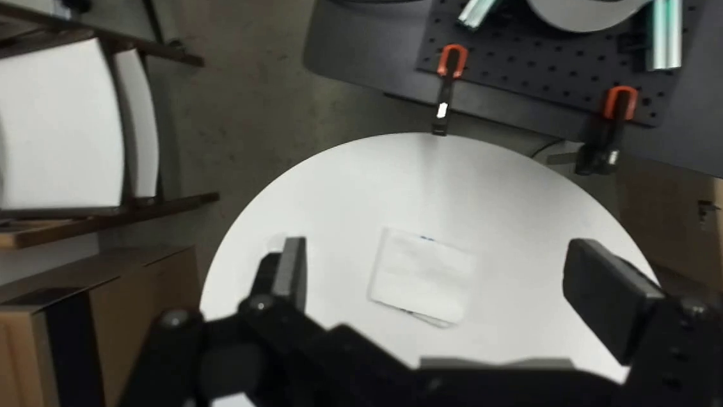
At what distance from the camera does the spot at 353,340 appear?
3.7 inches

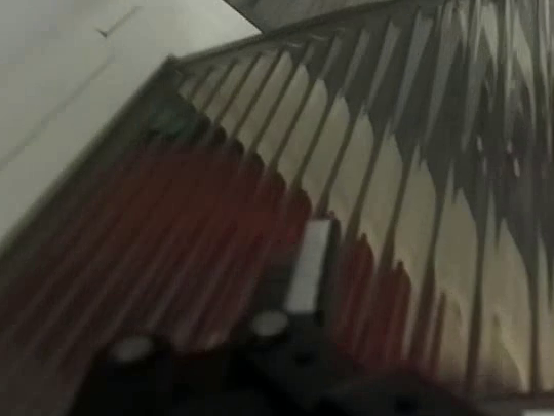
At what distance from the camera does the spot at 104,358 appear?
4.5 inches

